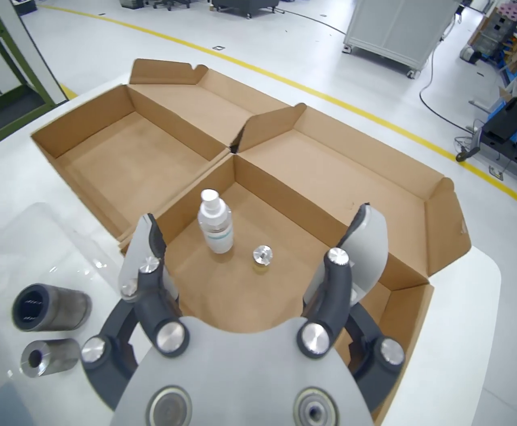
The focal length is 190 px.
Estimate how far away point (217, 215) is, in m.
0.20
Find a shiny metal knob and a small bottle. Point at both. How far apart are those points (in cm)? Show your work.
Shiny metal knob: at (262, 255), depth ≈ 24.6 cm
Small bottle: at (216, 230), depth ≈ 21.9 cm
Gap across the image ≈ 6.4 cm
Depth gap = 24.6 - 21.9 = 2.7 cm
Distance = √(gap across the image² + depth gap²) = √(6.4² + 2.7²) = 6.9 cm
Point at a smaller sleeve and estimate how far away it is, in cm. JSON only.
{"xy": [48, 356], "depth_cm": 18.7}
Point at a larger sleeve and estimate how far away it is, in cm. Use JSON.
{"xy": [48, 306], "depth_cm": 19.3}
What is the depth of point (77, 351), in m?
0.23
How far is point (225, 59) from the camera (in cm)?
198.5
